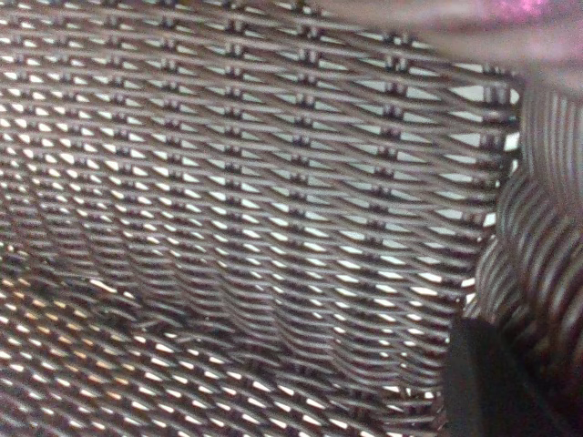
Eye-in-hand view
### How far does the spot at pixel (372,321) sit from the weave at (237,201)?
6.3 centimetres

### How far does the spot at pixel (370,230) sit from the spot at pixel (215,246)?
6.3 centimetres

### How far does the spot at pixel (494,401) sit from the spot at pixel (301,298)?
11.2 centimetres

